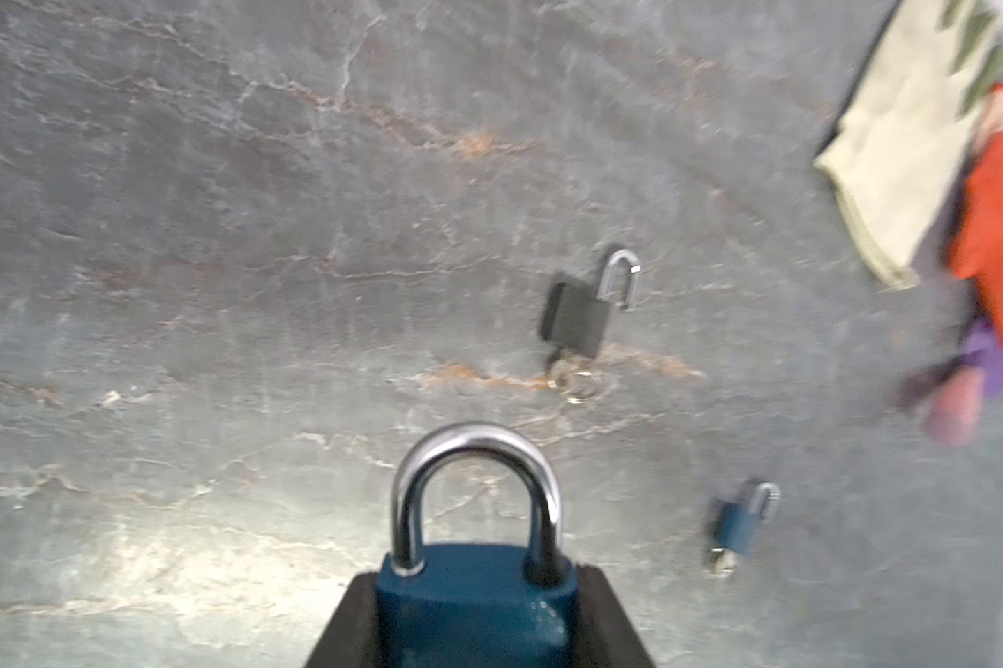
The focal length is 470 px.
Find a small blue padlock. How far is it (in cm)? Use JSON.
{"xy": [473, 602], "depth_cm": 8.1}
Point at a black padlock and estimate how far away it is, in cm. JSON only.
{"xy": [576, 314], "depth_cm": 23.4}
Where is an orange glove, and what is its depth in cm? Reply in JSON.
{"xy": [999, 242], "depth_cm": 40.3}
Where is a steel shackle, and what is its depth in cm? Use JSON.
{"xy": [464, 439], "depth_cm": 8.7}
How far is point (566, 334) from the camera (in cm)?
23.2
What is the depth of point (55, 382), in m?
0.159
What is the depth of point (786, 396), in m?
0.318
